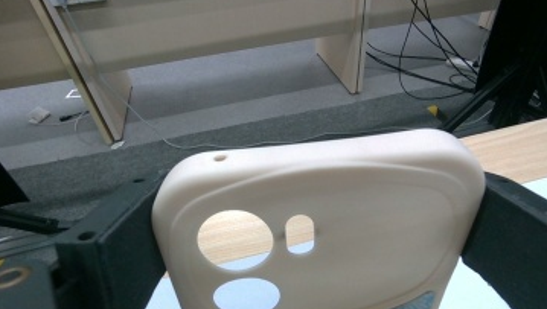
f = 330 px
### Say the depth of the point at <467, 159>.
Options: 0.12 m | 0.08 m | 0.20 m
0.08 m

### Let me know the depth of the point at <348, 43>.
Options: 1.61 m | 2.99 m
1.61 m

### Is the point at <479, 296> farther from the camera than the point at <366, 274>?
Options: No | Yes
Yes

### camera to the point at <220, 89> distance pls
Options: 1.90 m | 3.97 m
1.90 m

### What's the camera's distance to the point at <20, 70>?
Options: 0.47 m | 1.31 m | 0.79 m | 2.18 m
1.31 m

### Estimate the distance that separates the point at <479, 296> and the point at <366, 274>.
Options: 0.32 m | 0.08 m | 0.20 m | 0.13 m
0.20 m

